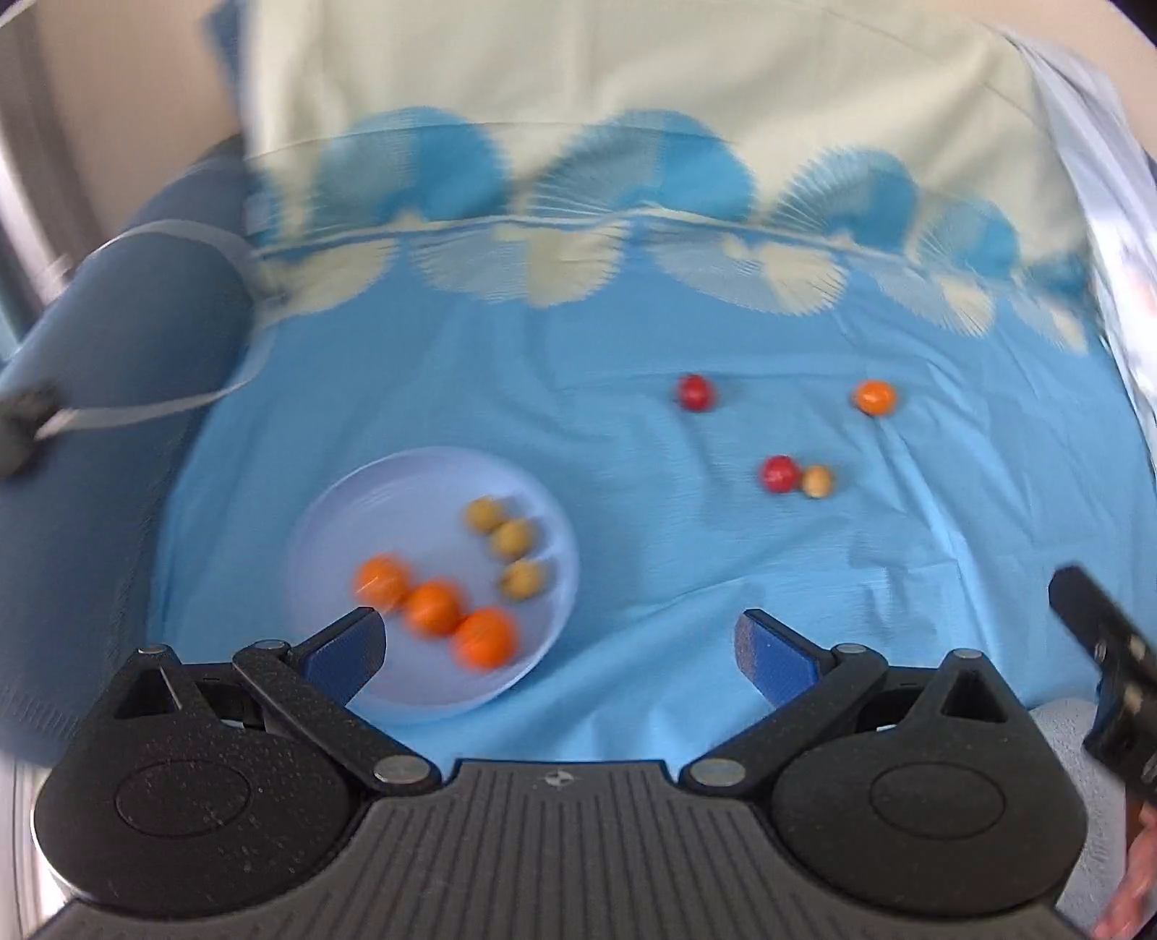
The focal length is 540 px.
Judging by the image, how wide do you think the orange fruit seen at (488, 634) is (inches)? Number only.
1.5
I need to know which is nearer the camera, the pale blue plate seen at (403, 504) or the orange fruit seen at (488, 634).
orange fruit
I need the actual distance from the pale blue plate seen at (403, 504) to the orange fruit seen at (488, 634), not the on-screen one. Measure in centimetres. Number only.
12.8
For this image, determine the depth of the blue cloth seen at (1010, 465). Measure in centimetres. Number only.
42.2
